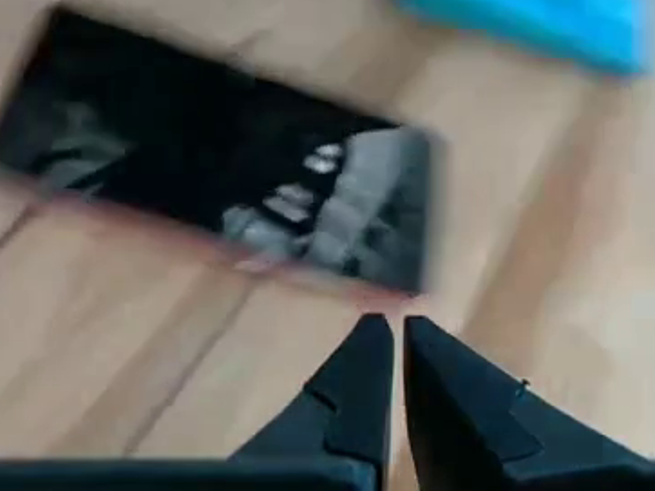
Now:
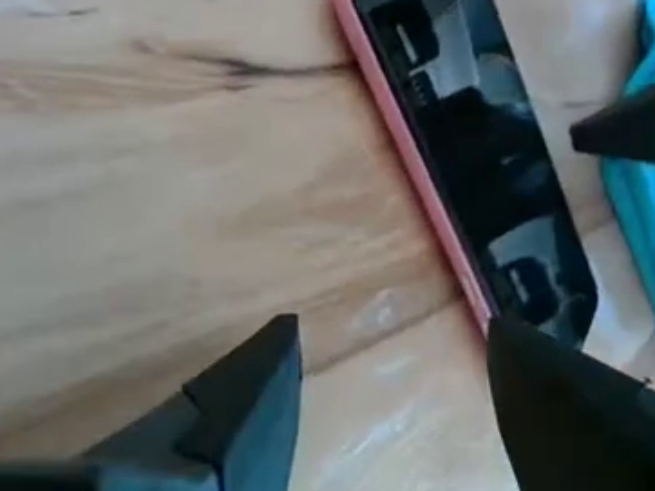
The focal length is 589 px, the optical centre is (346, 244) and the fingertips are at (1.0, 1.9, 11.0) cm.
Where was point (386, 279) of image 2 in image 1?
[184, 310]
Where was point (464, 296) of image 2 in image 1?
[261, 274]
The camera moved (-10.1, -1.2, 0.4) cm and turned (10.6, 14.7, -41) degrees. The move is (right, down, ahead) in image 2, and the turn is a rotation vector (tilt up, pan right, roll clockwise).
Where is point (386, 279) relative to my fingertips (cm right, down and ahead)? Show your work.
In image 1: (184, 310)
Lens distortion: small
Corrected for the turn = (184, 310) rotated by (-10.6, -14.7, 41) degrees = (-32, 230)
Parallax in x = -32 - 386 = -418 px
Pixels from centre = -32 - 346 = -378 px
Depth = (focal length * move right - pixels from centre * move ahead) / parallax = (589 * (-10.1) - (-378) * 0.4) / (-418) = (-5948.9 - (-151.2)) / (-418) = -5797.7 / (-418) = 13.9 cm
Right of the camera = (x - centre x) * depth / focal length = (386 - 346) * 13.9 / 589 = 0.9 cm
Down from the camera = (y - centre y) * depth / focal length = (279 - 244) * 13.9 / 589 = 0.8 cm
From the fingertips = (right, down, depth) - fingertips = (0.9, 0.8, 13.9) - (1.0, 1.9, 11.0) = (-0.1, -1.1, 2.9) cm
Between the fingers? no
